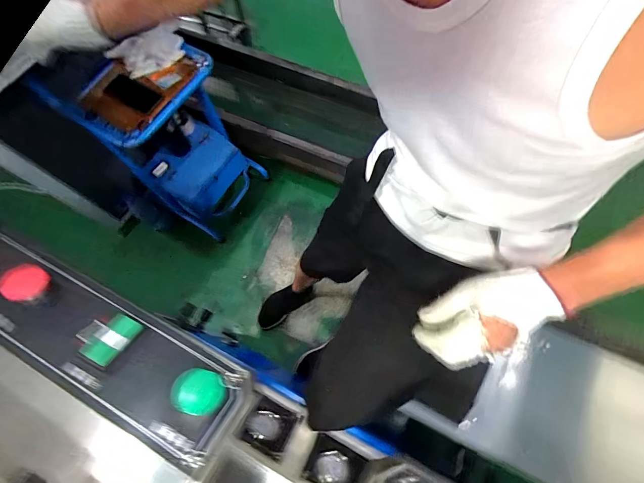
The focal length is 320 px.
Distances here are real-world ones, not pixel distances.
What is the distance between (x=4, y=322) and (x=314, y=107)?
58.26 inches

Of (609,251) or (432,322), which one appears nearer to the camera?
(609,251)

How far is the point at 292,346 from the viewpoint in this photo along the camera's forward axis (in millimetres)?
1206

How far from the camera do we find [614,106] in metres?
0.174

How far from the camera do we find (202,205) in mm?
1342

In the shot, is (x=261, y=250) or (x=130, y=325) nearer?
(x=130, y=325)

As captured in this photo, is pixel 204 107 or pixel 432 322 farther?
pixel 204 107

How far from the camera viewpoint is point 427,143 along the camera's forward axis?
0.327m

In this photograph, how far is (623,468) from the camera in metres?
0.815

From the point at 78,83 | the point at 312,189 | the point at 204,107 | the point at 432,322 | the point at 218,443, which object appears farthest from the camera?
the point at 312,189

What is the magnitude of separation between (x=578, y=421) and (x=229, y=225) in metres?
1.455

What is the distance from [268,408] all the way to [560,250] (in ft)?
1.770

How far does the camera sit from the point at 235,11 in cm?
177.0

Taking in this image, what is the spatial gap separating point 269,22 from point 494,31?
7.209ft

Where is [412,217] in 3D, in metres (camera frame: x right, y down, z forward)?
(0.142, -0.037, 0.494)

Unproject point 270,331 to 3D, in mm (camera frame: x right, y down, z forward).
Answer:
(-209, 362, 1276)

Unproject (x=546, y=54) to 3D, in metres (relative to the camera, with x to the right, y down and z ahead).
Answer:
(0.117, -0.098, 0.165)

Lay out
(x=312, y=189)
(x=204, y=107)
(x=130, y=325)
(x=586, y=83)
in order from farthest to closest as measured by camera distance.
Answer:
(x=312, y=189) > (x=204, y=107) > (x=130, y=325) > (x=586, y=83)

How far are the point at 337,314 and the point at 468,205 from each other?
0.986 metres

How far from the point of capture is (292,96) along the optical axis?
156.0 centimetres

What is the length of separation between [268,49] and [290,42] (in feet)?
0.757

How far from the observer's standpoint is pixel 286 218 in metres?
1.479

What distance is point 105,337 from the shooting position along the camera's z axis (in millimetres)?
332
